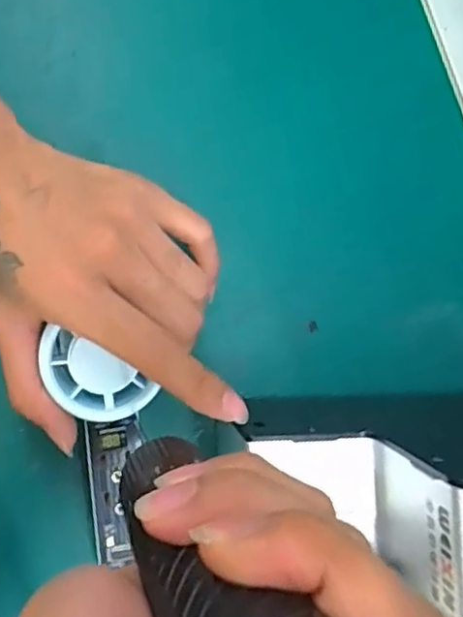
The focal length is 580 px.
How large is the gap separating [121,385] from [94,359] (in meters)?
0.017

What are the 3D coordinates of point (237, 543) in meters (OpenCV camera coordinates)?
(0.000, 0.049, 0.140)

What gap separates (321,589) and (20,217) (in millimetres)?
179

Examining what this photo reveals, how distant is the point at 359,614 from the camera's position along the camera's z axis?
0.133m

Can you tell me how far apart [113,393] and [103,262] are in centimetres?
6.5

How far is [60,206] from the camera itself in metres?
0.247

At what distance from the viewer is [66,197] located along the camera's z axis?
25.1 cm

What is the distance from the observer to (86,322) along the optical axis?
0.773ft

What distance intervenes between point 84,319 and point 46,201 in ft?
0.186

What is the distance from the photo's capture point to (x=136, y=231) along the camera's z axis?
251 millimetres

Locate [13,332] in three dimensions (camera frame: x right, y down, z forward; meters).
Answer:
(-0.098, 0.009, 0.255)

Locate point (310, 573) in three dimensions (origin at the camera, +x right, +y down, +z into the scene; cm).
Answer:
(1.5, 5.3, 13.7)

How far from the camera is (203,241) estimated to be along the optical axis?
0.940 ft

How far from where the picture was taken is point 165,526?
15.7 cm

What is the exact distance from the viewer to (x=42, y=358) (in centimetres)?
26.0

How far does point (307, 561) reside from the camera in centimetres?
13.7
